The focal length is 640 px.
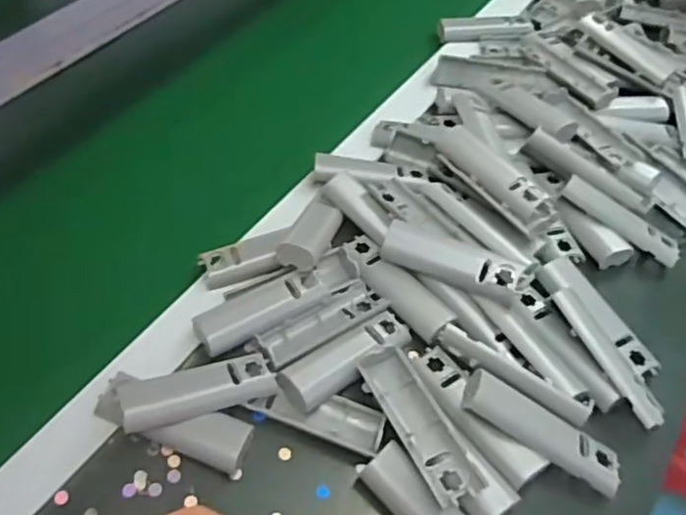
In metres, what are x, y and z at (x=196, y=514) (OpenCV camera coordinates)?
(-0.081, 0.137, 0.346)

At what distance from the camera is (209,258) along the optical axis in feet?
1.646

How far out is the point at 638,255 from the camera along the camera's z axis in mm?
583

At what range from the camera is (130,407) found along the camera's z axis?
39.1 centimetres

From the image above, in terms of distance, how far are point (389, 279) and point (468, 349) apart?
0.081 meters

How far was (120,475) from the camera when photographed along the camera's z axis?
402mm

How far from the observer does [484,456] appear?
43.7 centimetres

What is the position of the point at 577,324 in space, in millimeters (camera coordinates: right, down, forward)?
(163, 46, 490)

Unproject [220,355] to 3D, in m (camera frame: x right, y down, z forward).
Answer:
(-0.091, 0.069, 0.456)

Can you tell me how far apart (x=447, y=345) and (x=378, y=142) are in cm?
22.6

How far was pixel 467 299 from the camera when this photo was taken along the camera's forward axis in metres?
0.503

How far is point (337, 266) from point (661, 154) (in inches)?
13.94

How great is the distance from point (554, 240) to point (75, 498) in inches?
16.49

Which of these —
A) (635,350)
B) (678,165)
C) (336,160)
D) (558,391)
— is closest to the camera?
(558,391)

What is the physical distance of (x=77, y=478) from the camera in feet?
1.300

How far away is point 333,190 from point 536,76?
28.0 cm

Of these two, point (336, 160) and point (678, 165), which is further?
point (678, 165)

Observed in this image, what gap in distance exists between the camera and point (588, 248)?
56.6cm

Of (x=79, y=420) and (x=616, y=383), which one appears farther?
(x=616, y=383)

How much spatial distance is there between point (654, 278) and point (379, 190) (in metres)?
0.241

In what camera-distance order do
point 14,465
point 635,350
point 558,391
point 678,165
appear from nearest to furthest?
point 14,465
point 558,391
point 635,350
point 678,165

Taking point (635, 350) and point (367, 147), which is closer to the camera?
point (635, 350)

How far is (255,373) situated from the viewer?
43.8 cm
